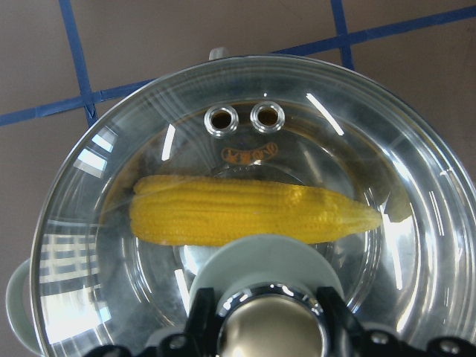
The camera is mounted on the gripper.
to reach the corn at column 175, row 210 do the jaws go right? True or false? -> False.
Question for the scene: gripper goes 1 in ahead in its facing direction — is the lid still beyond it? True or false? -> True.
Left or right: which way must the jaws travel to line up with the lid? -> right
